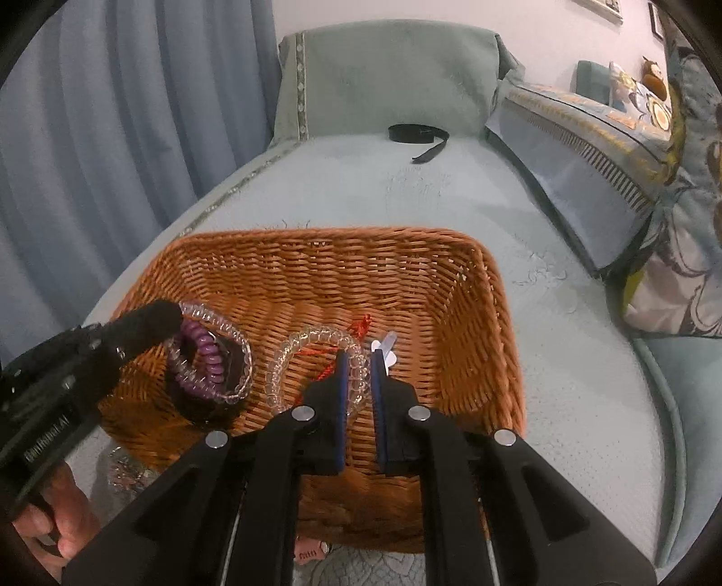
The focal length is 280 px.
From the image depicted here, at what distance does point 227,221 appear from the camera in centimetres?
40.3

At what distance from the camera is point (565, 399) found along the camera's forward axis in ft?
0.530

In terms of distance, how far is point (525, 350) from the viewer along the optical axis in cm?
19.8

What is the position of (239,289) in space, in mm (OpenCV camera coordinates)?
(-114, -3, 248)

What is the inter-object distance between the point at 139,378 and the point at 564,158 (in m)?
0.652

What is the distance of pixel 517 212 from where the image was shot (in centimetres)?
37.5

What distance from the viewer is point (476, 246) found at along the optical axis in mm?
179

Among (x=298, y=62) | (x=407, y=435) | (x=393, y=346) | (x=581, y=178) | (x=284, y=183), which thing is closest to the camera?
(x=407, y=435)

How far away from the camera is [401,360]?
186mm

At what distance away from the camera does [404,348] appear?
0.194 meters

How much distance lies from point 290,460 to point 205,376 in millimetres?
108

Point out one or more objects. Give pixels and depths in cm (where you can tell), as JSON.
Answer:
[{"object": "teal-covered sofa", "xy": [361, 189], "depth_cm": 43.5}, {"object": "clear bracelet", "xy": [312, 365]}, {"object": "black strap", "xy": [418, 135], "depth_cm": 71.5}]

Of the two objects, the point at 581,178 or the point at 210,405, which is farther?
the point at 581,178

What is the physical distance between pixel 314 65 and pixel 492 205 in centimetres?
83.2

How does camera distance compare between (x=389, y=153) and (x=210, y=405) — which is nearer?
(x=210, y=405)

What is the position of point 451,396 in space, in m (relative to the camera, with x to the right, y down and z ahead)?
(0.055, 0.062, 0.154)

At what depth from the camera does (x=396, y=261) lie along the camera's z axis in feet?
0.683

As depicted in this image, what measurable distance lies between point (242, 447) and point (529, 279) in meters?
0.297
